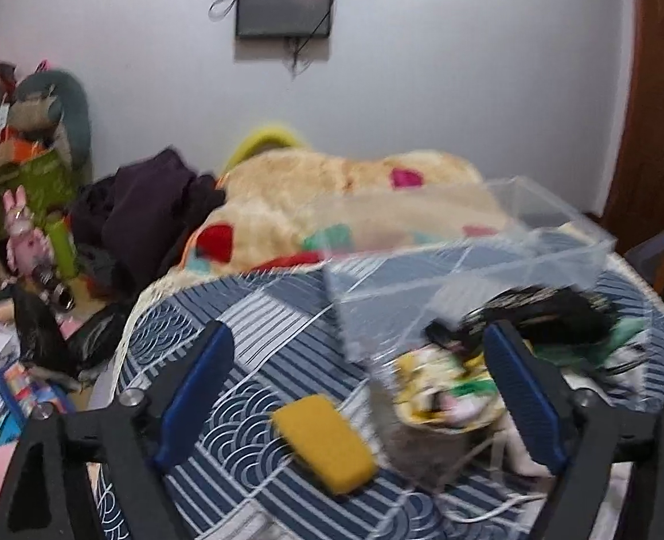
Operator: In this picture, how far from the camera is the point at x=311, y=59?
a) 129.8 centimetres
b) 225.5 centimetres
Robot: a)
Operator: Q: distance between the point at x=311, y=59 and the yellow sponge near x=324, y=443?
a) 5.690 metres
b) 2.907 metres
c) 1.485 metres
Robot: c)
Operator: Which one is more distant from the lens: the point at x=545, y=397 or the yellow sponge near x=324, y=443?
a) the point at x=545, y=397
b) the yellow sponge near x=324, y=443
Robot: b)
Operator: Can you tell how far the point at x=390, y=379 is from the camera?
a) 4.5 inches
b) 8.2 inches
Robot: b)
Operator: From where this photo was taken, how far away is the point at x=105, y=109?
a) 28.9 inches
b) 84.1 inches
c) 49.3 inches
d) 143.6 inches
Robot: c)
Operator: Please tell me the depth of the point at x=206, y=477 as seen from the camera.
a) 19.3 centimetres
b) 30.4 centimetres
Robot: a)
